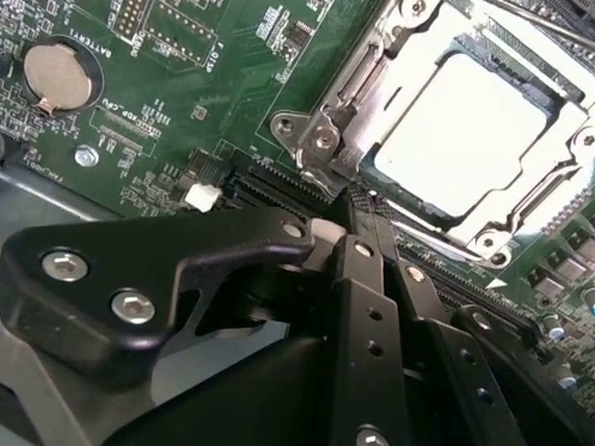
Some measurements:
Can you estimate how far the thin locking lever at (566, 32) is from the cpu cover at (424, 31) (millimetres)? The straight-line distance between the cpu cover at (424, 31) and the thin locking lever at (566, 32) is 43 mm.
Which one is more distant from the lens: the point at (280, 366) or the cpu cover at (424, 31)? When the point at (280, 366) and the cpu cover at (424, 31) are compared by camera distance, the farther is the cpu cover at (424, 31).
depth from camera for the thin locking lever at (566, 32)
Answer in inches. From the lens, the thin locking lever at (566, 32) is about 5.3 in away.
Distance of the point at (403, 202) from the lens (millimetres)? Looking through the camera, the point at (403, 202) is about 165 mm away.
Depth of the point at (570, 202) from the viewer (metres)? In camera coordinates, the point at (570, 202) has a depth of 0.161 m.
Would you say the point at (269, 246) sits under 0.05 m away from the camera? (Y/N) N.
